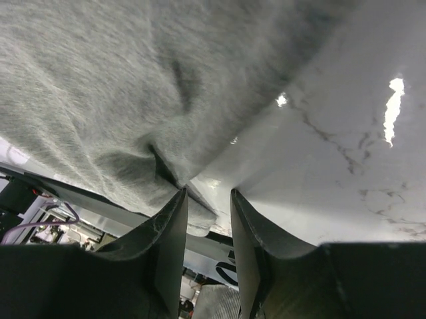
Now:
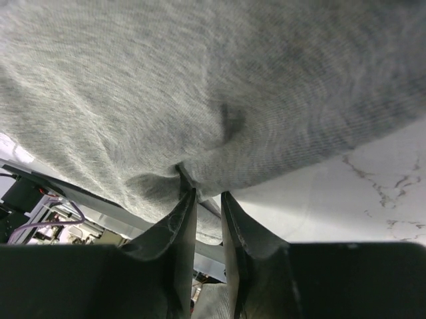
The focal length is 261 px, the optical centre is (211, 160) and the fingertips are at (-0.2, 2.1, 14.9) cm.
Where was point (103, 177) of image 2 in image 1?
[79, 161]
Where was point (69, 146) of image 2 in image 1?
[41, 129]
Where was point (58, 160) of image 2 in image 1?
[32, 144]
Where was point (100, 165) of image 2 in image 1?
[75, 148]
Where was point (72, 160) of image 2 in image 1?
[47, 144]
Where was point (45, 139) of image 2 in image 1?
[16, 121]
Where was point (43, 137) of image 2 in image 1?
[13, 119]
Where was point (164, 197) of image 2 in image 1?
[138, 178]
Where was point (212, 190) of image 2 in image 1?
[187, 170]
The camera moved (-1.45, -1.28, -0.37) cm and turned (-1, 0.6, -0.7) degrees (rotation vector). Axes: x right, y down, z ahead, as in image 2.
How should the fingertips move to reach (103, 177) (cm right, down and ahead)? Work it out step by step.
Same point in image 1: (79, 161)
Lens distortion: small
Without the rotation = (79, 161) rotated by (1, -0.6, 0.7) degrees = (76, 155)
Disparity in x = 76 - 103 = -27 px
Pixels from centre = 76 - 211 = -135 px
Depth = (focal length * move right - pixels from centre * move ahead) / disparity = (261 * (-1.45) - (-135) * (-0.37)) / (-27) = (-378.45 - 49.95) / (-27) = -428.4 / (-27) = 15.9 cm
Right of the camera = (x - centre x) * depth / focal length = (103 - 211) * 15.9 / 261 = -6.6 cm
Down from the camera = (y - centre y) * depth / focal length = (177 - 160) * 15.9 / 261 = 1.0 cm
From the fingertips = (right, down, depth) - fingertips = (-6.6, 1.0, 15.9) - (-0.2, 2.1, 14.9) = (-6.4, -1.1, 1.0) cm
Between the fingers? no
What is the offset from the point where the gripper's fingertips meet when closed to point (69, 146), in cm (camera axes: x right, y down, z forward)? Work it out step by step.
Same point in image 1: (41, 129)
Lens distortion: small
Without the rotation = (41, 129) rotated by (1, -0.6, 0.7) degrees = (37, 122)
Disparity in x = 37 - 69 = -32 px
Pixels from centre = 37 - 211 = -174 px
Depth = (focal length * move right - pixels from centre * move ahead) / disparity = (261 * (-1.45) - (-174) * (-0.37)) / (-32) = (-378.45 - 64.38) / (-32) = -442.83 / (-32) = 13.8 cm
Right of the camera = (x - centre x) * depth / focal length = (69 - 211) * 13.8 / 261 = -7.5 cm
Down from the camera = (y - centre y) * depth / focal length = (146 - 160) * 13.8 / 261 = -0.7 cm
From the fingertips = (right, down, depth) - fingertips = (-7.5, -0.7, 13.8) - (-0.2, 2.1, 14.9) = (-7.3, -2.8, -1.1) cm
Between the fingers? no
